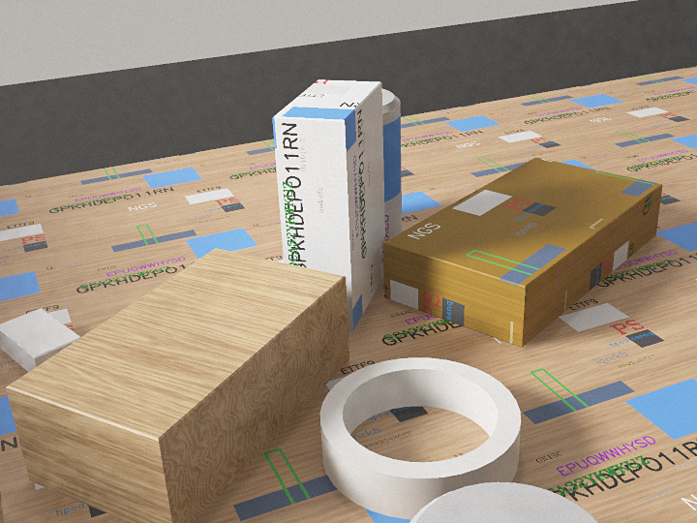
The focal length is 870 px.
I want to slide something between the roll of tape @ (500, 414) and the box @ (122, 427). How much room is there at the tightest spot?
About 0.9 in.
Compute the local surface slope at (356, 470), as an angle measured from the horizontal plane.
About 89 deg.
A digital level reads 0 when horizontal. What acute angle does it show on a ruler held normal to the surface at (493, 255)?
About 90 deg.
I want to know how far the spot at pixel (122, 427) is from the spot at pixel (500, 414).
About 7.0 in.
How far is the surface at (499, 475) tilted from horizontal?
About 90 deg.
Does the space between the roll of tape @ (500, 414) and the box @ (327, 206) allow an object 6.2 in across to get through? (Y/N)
N.
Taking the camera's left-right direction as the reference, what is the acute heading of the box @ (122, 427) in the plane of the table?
About 61 deg.
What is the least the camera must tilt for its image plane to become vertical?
About 26 deg.
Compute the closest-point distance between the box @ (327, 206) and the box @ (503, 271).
About 0.3 in.
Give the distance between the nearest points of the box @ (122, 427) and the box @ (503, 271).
About 2.8 in.
